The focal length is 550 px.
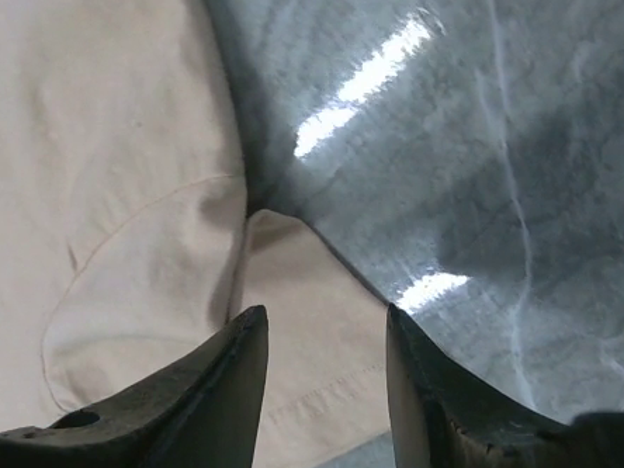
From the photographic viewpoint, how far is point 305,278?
0.18 metres

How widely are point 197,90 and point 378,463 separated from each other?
146 millimetres

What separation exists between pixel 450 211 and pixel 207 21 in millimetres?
86

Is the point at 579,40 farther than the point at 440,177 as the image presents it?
No

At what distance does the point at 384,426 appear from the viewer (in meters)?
0.20

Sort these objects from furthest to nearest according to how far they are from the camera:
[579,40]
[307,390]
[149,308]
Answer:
[307,390], [149,308], [579,40]

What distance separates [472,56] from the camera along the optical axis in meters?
0.13

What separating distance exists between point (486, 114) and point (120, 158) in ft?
0.42

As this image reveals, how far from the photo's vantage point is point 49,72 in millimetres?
202

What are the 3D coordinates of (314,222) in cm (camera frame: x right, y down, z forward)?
(0.1, -0.3, 17.3)

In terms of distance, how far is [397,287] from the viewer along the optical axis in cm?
16.8

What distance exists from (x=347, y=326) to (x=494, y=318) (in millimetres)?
49

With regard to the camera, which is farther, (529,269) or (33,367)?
(33,367)

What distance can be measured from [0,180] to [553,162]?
22.4 centimetres

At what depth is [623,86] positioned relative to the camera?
0.12m

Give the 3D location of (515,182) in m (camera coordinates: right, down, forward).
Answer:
(0.051, -0.013, 0.137)

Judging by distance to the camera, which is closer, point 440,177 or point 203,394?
point 203,394

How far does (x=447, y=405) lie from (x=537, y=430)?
0.02 meters

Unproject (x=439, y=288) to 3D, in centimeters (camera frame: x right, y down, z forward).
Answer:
(3.8, 1.6, 16.1)

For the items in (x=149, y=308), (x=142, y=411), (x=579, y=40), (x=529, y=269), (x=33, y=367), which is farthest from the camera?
(x=33, y=367)

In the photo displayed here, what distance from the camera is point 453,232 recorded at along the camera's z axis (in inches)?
5.95

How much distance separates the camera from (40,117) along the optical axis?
215 millimetres

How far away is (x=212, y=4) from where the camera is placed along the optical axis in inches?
6.27
